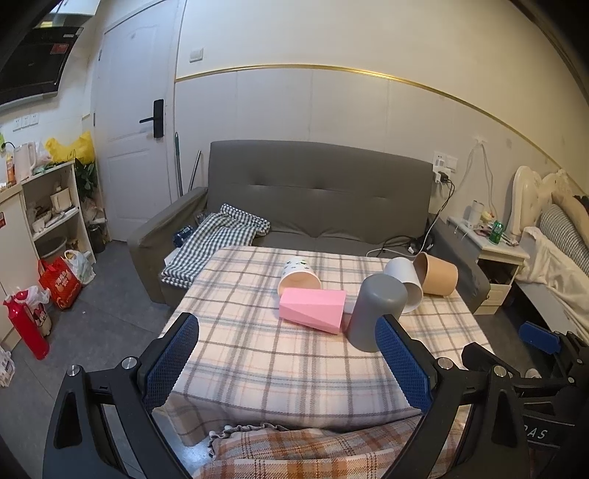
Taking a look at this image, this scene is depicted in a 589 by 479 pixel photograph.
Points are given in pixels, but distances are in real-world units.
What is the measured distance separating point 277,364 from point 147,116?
5.100 ft

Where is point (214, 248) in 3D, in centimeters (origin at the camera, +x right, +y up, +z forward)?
(-28.4, 1.5, 86.1)

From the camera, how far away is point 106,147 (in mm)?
1177

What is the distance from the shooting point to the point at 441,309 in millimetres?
373

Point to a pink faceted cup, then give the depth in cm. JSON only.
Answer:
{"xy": [312, 309], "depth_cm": 31.4}

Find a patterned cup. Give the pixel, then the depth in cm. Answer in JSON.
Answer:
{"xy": [298, 275], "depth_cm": 35.8}

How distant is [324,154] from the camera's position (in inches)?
38.27

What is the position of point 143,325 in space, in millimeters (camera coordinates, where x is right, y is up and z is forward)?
(-686, -348, 889)

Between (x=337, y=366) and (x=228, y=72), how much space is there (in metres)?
1.329

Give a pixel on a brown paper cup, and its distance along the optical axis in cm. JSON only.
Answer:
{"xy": [438, 273], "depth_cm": 37.3}

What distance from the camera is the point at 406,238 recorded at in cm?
102.7

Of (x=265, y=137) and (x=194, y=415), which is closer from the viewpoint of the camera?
(x=194, y=415)

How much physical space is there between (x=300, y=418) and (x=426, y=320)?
288 mm

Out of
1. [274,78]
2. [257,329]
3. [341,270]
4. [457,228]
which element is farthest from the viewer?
[457,228]

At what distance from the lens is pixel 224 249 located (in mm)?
540

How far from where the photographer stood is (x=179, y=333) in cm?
8.6

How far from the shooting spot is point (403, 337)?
3.31 inches

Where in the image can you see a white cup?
(403, 281)

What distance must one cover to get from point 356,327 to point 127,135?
171.7 cm

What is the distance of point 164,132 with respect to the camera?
1.102 metres

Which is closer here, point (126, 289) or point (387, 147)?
point (387, 147)
